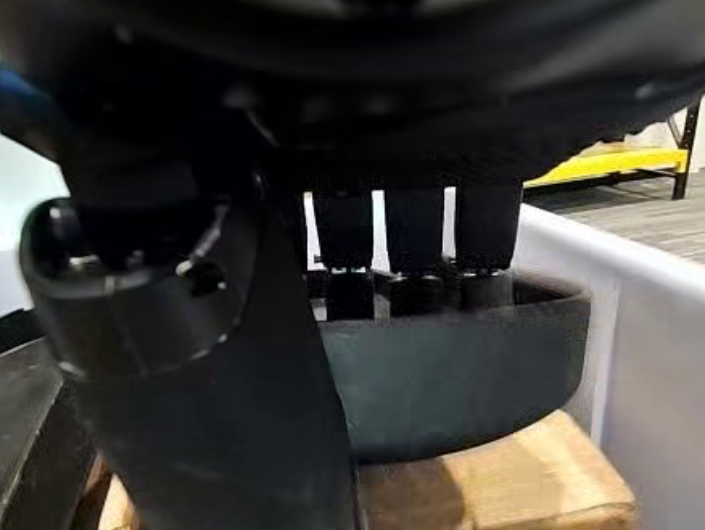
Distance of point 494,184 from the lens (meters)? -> about 0.085 m
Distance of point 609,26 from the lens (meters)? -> about 0.050 m
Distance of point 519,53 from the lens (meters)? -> about 0.051 m
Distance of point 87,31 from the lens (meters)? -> about 0.050 m
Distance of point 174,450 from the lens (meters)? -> about 0.062 m
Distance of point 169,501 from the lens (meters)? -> about 0.066 m
